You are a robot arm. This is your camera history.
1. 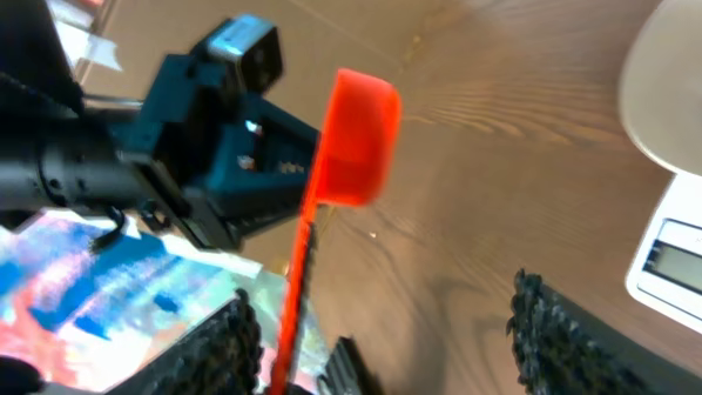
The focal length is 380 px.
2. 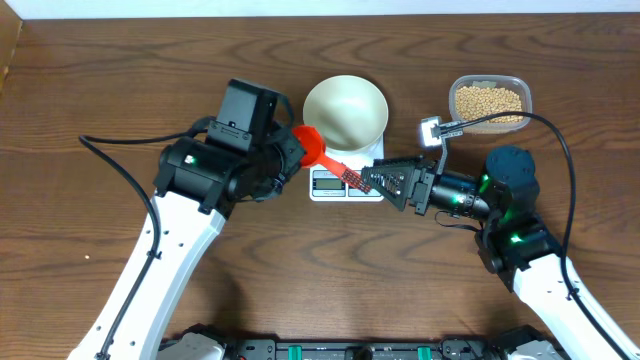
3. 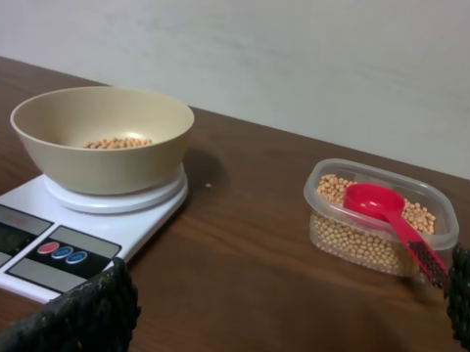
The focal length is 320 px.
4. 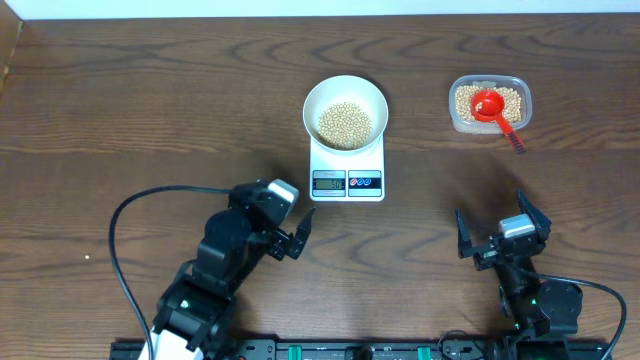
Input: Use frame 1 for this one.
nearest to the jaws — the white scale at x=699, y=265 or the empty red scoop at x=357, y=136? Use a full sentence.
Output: Of the two candidates, the white scale at x=699, y=265 and the empty red scoop at x=357, y=136, the one nearest the TCP is the empty red scoop.
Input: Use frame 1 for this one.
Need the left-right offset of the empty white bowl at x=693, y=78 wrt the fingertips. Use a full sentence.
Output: The left/right displacement of the empty white bowl at x=693, y=78 relative to the tool tip is 8.3 in right.
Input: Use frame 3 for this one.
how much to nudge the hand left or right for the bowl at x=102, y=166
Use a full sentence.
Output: The sideways correction needed to align the end effector with the bowl at x=102, y=166 is 6.3 in left.
